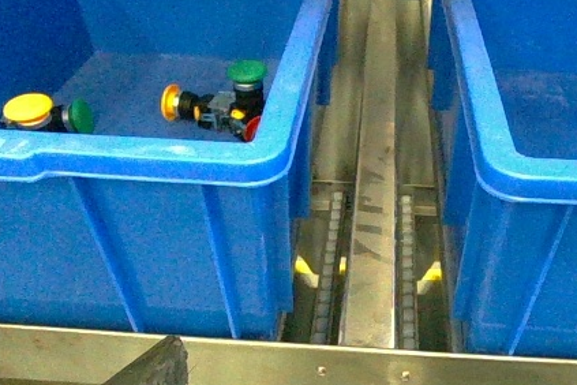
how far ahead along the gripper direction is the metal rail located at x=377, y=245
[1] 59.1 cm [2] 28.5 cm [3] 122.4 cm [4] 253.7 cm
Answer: 2
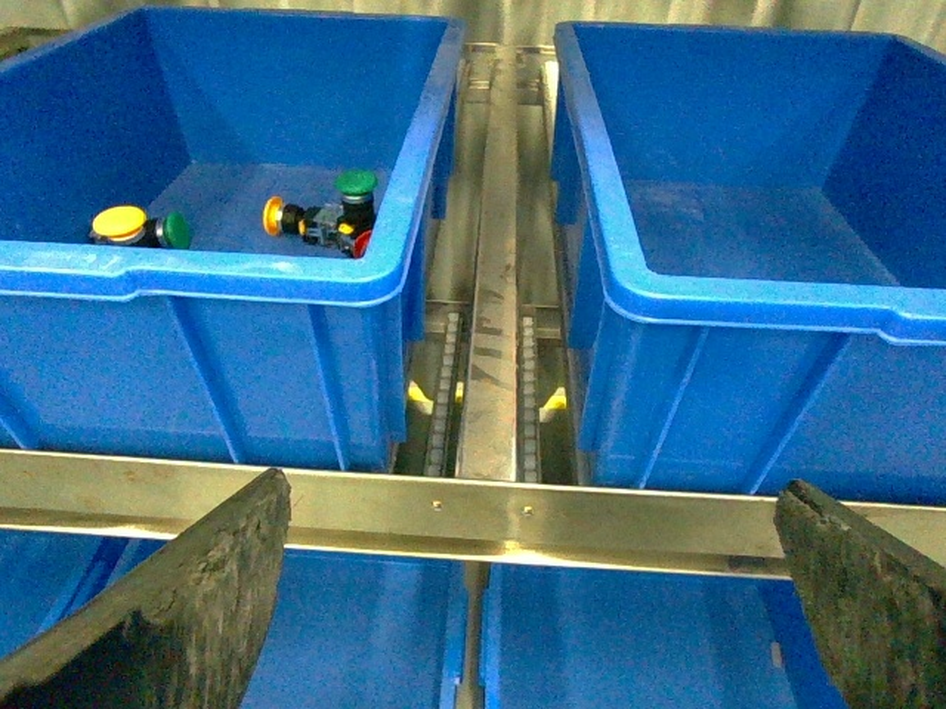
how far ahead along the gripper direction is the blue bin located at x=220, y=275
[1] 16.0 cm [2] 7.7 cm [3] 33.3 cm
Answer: 1
